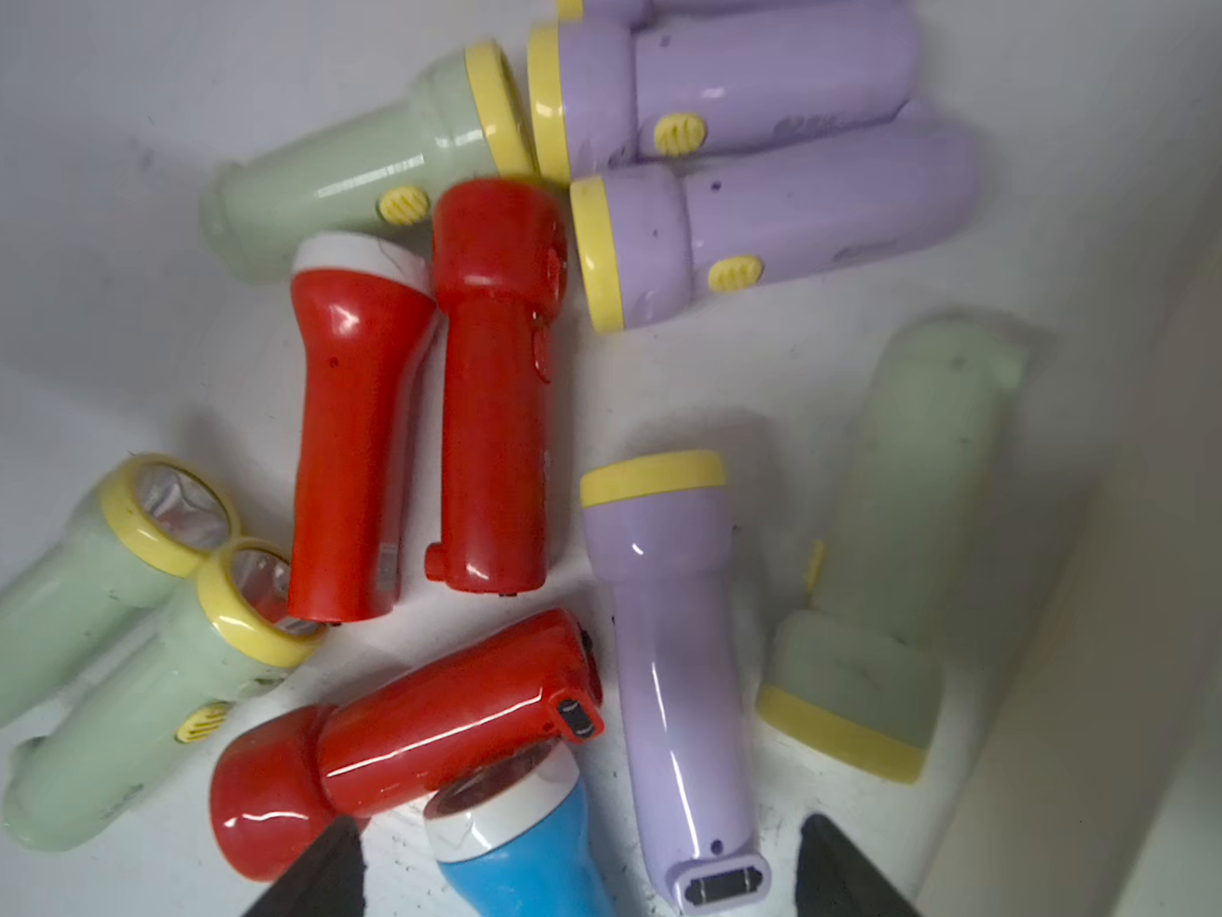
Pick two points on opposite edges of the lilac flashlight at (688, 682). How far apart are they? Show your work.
Physical span ≈ 3.5 cm
Edges: (620, 691), (737, 676)
Apparent span = √((737 − 620)² + (691 − 676)²) = 118 px
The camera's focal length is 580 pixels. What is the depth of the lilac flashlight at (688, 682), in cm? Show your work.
Depth = focal length × physical span / apparent span = 580 × 3.5 / 118 = 17.2 cm
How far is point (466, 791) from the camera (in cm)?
17.4
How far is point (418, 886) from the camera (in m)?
0.208
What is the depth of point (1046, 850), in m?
0.129
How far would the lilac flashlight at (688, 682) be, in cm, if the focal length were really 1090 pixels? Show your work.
Depth = focal length × physical span / apparent span = 1090 × 3.5 / 118 = 32.3 cm
